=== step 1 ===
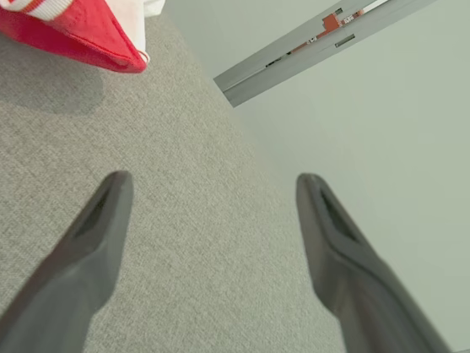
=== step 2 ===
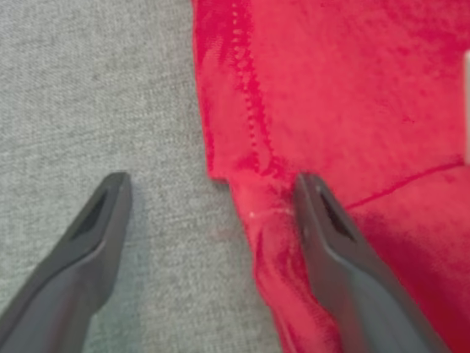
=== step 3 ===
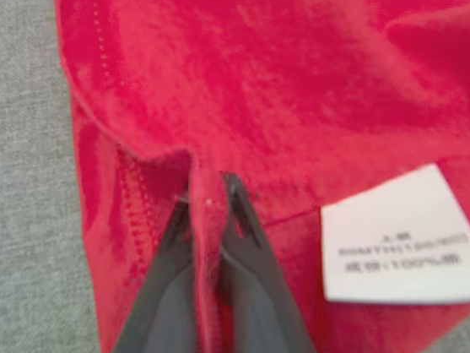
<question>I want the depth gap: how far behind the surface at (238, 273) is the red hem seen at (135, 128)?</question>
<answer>Approximately 0.9 inches.</answer>
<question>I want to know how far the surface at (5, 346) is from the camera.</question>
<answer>Approximately 3.4 inches.</answer>
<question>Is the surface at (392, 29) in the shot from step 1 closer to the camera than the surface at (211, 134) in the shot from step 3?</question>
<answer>No.</answer>
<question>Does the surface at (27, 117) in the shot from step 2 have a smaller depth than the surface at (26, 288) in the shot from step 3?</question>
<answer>No.</answer>
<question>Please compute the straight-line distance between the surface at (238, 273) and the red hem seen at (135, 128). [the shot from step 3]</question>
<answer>Approximately 1.8 inches.</answer>
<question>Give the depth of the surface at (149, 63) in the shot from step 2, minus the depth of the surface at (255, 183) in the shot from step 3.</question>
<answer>0.8 inches.</answer>
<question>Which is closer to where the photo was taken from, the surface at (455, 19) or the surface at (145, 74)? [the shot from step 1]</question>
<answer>The surface at (145, 74).</answer>
